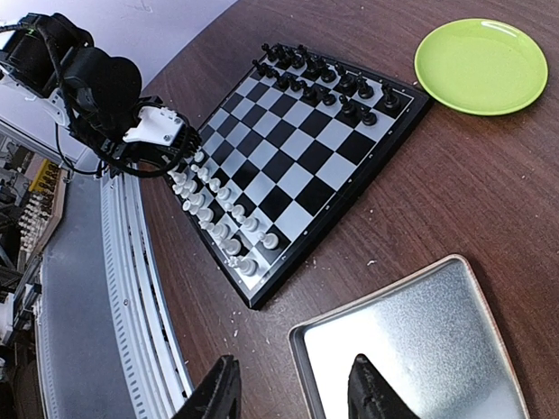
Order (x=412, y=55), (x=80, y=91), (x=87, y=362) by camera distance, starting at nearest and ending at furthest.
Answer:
(x=80, y=91) < (x=412, y=55) < (x=87, y=362)

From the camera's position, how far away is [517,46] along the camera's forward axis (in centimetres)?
23.1

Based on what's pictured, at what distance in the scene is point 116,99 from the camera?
252 millimetres

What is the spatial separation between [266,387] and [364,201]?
205 mm

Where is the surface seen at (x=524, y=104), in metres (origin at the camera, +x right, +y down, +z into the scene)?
(0.227, -0.097, 0.208)

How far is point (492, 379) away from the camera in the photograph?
0.554 feet

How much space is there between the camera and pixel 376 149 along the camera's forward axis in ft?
0.922

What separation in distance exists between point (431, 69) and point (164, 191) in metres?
0.415

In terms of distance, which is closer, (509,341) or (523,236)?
(509,341)

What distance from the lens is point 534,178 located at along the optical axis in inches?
7.97

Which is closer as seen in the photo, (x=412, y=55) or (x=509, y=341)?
(x=509, y=341)

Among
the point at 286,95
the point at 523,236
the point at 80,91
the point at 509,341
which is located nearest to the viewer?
the point at 509,341

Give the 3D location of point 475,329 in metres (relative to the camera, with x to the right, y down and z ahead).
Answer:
(0.152, 0.094, 0.192)

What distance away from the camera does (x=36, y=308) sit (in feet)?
2.133

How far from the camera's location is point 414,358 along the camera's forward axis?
0.209 m

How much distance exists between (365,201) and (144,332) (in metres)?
0.338

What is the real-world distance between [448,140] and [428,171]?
0.131ft

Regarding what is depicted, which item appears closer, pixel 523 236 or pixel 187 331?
pixel 523 236

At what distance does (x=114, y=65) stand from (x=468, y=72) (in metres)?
0.358

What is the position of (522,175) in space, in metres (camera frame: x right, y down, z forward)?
(0.214, -0.029, 0.209)

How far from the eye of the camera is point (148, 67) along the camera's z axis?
0.722 meters

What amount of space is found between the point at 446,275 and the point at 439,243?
2.9cm

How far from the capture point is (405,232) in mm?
254
